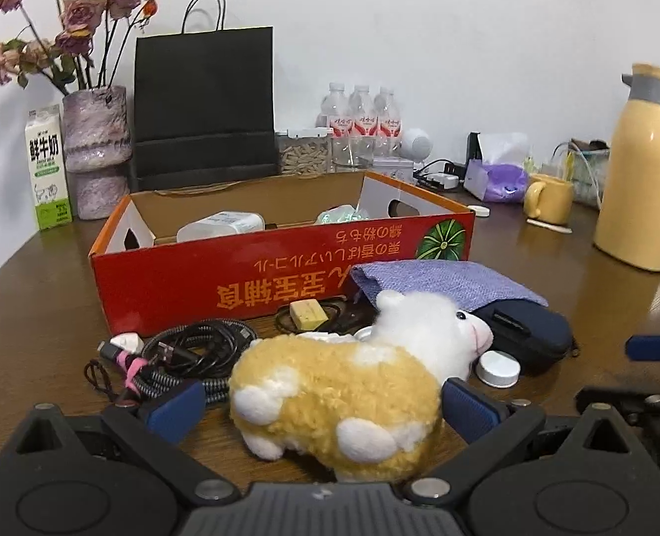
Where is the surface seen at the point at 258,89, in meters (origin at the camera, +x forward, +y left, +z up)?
(0.601, 0.126, 0.320)

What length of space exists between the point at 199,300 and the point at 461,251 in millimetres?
239

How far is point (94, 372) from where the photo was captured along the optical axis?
0.693 feet

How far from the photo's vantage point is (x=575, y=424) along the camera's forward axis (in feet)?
0.259

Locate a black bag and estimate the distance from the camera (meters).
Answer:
(205,107), 0.586 meters

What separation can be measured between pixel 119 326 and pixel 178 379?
0.294 ft

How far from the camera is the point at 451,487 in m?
0.059

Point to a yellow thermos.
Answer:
[644, 171]

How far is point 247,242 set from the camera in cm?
25.2

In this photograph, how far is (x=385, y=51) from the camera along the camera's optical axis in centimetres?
75.8

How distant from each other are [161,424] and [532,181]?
691mm

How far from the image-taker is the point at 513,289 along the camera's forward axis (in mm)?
259

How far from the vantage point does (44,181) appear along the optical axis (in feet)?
1.708

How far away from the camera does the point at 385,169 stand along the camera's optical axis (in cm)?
73.3

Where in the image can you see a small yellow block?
(309, 313)

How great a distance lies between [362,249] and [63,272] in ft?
1.181

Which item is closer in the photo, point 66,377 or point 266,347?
point 266,347

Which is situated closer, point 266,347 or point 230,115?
point 266,347

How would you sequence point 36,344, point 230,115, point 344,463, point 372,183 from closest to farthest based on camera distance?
point 344,463 → point 36,344 → point 372,183 → point 230,115

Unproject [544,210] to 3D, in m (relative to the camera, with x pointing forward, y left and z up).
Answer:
(0.588, -0.389, 0.109)

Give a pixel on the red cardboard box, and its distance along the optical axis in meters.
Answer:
(277, 280), 0.275 meters
